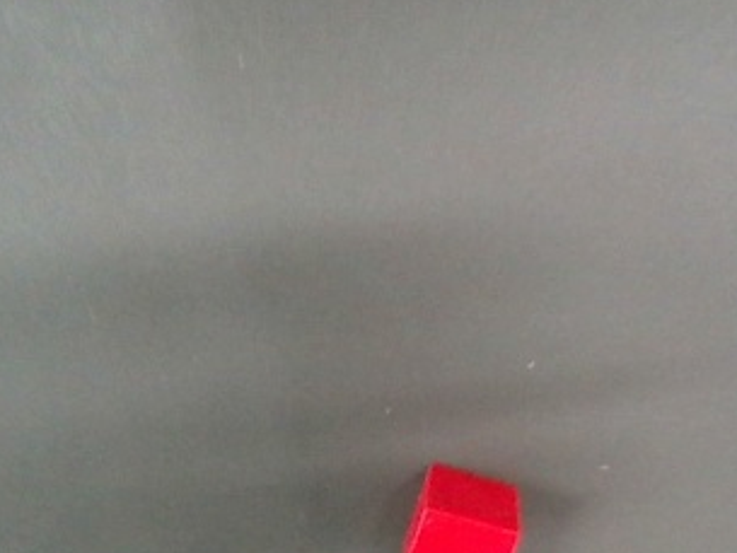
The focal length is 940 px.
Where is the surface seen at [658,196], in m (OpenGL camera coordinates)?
(0.100, 0.028, -0.315)

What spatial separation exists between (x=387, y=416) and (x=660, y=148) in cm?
13.7

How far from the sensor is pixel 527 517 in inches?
13.79

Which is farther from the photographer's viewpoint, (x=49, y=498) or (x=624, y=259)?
(x=49, y=498)

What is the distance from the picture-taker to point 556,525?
13.78 inches

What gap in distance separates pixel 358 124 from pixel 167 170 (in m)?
0.066

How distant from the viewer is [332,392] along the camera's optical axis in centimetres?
34.5

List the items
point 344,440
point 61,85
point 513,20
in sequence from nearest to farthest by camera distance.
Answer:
1. point 513,20
2. point 61,85
3. point 344,440

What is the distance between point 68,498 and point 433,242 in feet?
0.557

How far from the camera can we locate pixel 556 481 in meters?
0.345

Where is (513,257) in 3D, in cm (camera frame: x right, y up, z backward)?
(5.1, 0.7, -32.6)

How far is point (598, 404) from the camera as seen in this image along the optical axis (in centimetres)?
33.6

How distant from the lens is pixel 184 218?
1.099 feet

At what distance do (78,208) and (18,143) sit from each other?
0.090ft

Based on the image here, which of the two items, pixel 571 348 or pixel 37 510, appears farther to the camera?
pixel 37 510

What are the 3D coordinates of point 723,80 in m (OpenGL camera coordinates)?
(0.118, 0.066, -0.303)

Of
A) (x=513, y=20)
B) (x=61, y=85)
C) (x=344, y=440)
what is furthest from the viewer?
(x=344, y=440)

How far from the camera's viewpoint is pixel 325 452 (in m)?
0.352

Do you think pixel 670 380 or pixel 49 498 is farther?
pixel 49 498

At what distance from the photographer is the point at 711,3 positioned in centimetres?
29.8

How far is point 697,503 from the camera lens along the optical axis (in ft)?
1.121

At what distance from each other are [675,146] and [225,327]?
16.9 centimetres

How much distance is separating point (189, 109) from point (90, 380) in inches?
4.12
